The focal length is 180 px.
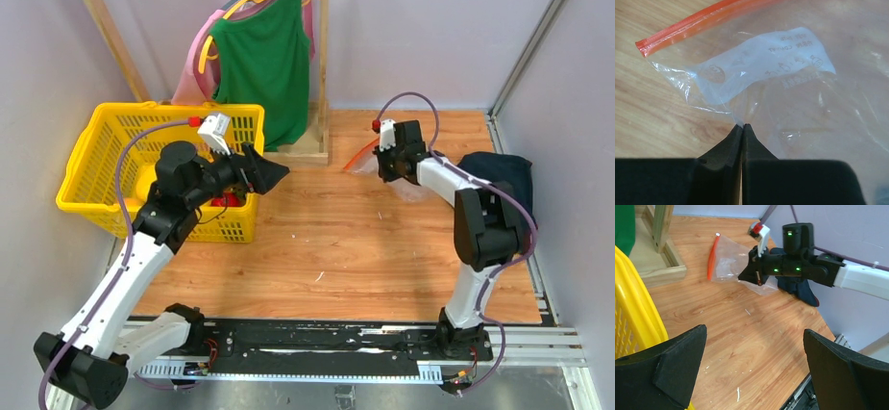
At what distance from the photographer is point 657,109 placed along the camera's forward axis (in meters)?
0.198

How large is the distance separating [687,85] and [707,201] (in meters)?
0.166

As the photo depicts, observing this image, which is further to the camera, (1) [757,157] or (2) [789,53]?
(2) [789,53]

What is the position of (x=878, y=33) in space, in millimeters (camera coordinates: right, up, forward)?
(130, 71, 186)

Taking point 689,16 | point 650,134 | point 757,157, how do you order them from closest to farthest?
point 757,157
point 689,16
point 650,134

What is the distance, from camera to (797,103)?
0.196 meters

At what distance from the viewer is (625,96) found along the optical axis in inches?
7.74

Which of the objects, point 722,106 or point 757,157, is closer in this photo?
point 757,157

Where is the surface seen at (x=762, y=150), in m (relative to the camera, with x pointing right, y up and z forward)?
(0.005, -0.023, 0.089)

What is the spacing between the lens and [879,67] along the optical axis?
190mm

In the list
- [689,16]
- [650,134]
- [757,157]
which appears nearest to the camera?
[757,157]

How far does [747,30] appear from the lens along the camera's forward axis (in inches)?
7.35

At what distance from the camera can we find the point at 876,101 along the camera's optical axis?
0.639 feet

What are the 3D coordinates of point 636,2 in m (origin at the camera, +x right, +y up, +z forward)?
(-0.118, 0.102, 0.184)

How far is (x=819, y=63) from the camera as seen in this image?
19.0 centimetres

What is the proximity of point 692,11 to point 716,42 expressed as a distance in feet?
0.126

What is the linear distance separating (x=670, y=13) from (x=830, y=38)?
0.545 ft

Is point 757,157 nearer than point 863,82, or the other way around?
point 757,157

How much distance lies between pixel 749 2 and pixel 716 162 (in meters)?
0.164

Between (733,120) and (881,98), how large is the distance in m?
0.160

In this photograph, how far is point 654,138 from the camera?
0.202 meters

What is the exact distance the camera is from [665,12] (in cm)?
18.6

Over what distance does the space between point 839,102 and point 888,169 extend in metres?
0.098
